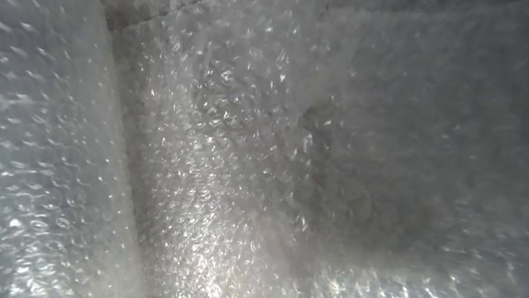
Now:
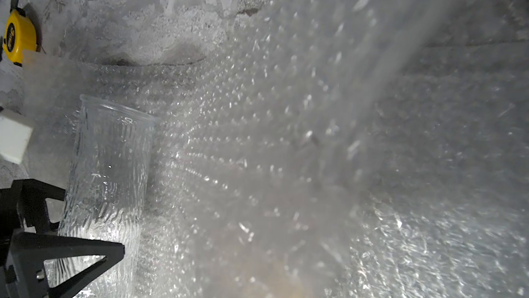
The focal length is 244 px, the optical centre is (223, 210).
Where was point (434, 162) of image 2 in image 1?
[429, 136]
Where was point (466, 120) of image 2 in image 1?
[473, 73]
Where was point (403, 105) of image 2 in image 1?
[386, 56]
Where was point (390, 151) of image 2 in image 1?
[371, 123]
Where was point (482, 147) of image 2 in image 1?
[493, 110]
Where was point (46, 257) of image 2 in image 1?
moved
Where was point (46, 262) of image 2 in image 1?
moved
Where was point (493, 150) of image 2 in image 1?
[509, 114]
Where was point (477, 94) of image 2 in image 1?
[488, 32]
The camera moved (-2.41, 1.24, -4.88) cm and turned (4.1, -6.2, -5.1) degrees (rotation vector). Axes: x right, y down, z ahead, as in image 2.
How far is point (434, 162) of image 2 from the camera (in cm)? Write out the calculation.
In image 1: (429, 136)
Lens distortion: small, but non-square pixels can throw off triangulation
Depth ~ 14.5 cm
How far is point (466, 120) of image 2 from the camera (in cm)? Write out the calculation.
In image 1: (473, 73)
Lens distortion: small, but non-square pixels can throw off triangulation
Depth ~ 13.7 cm
